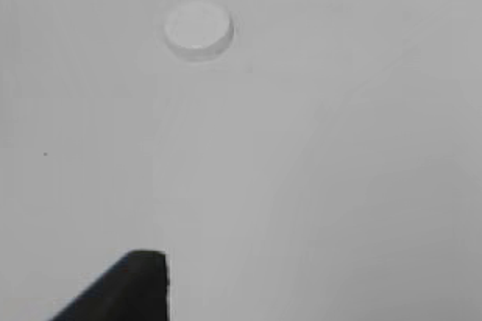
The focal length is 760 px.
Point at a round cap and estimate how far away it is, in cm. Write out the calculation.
Location: (198, 25)
Opposite edges: (164, 31), (233, 31)
Size in pixels = 233 - 164 = 69 px
Physical size ≈ 4.0 cm
Distance = focal length · physical size / size in pixels = 760 · 4.0 / 69 = 44.1 cm
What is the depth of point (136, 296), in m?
0.101
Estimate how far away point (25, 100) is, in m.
0.420
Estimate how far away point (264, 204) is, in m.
0.387
